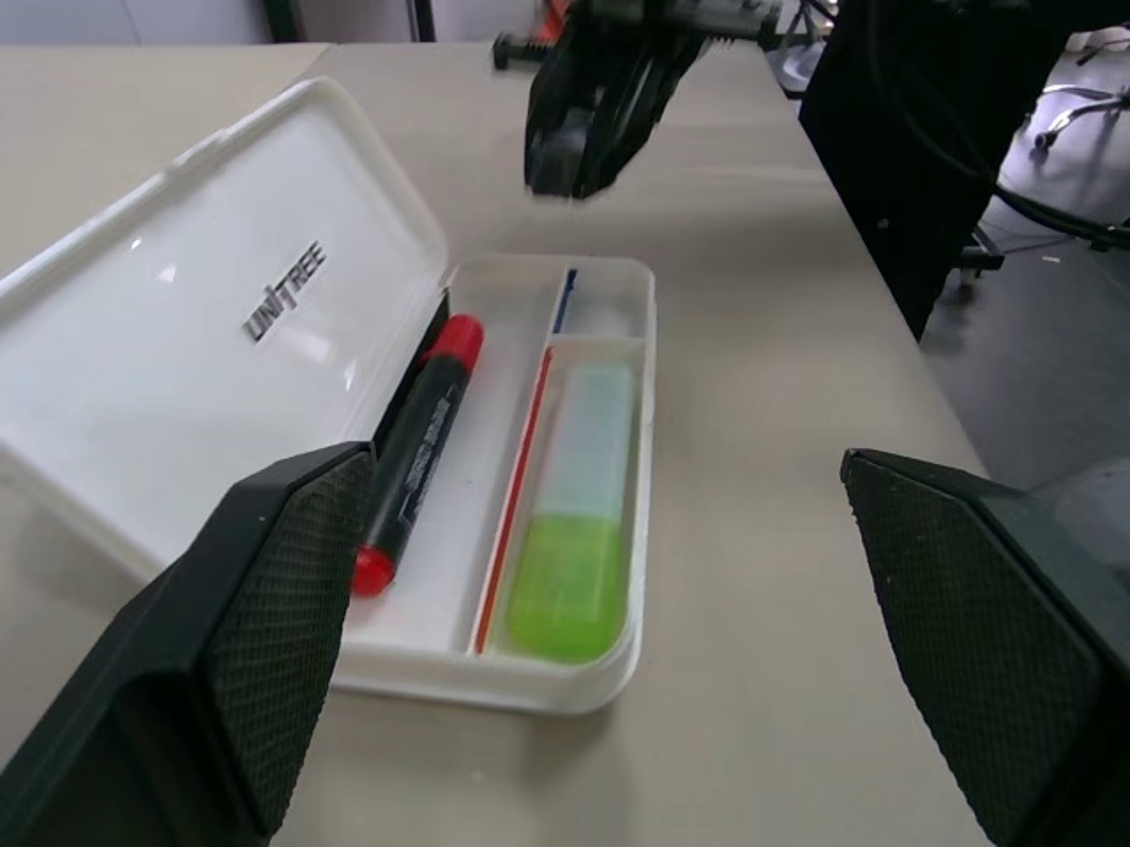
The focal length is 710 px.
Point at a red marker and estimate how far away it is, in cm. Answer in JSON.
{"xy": [406, 466], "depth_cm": 19.0}
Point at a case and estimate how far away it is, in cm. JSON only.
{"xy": [230, 325], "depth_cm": 17.8}
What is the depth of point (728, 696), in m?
0.154
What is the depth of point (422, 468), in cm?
19.3
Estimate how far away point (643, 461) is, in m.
0.202
